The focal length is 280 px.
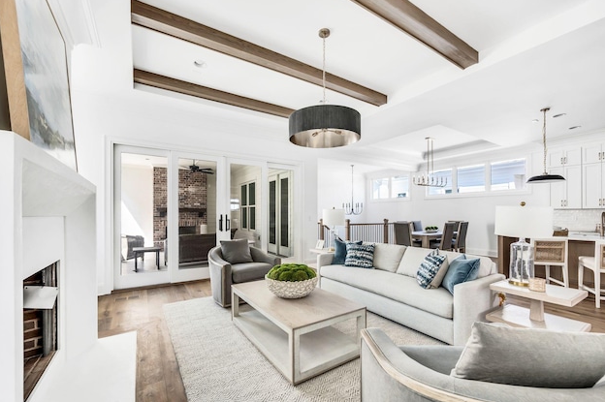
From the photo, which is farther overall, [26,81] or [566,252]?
[566,252]

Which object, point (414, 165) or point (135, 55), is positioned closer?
point (135, 55)

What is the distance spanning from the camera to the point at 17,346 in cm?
89

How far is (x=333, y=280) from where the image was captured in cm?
376

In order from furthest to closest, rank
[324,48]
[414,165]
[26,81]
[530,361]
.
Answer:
[414,165]
[324,48]
[26,81]
[530,361]

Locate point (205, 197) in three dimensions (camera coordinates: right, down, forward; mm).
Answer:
(-1658, -65, 4803)

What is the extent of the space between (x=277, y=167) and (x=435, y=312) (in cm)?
394

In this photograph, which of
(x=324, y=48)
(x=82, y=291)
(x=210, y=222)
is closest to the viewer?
(x=82, y=291)

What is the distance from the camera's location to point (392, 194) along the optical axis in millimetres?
9627

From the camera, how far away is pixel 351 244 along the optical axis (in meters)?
3.95

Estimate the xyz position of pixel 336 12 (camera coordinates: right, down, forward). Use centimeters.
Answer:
(29, -157, 237)

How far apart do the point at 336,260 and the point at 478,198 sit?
527cm

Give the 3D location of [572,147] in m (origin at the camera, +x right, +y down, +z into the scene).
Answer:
(5.24, -1.03, 5.56)

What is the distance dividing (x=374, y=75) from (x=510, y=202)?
545 cm

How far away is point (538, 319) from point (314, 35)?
3105 mm

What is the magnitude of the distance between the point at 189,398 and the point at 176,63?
10.5 feet

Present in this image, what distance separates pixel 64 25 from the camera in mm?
2077

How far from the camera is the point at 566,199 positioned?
5603 mm

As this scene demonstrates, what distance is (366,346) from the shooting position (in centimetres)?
127

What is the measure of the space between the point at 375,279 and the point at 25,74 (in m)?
3.15

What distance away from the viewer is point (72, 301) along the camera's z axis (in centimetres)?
201

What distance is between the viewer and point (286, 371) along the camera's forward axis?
6.50 feet

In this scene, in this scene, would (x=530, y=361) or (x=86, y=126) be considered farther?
(x=86, y=126)
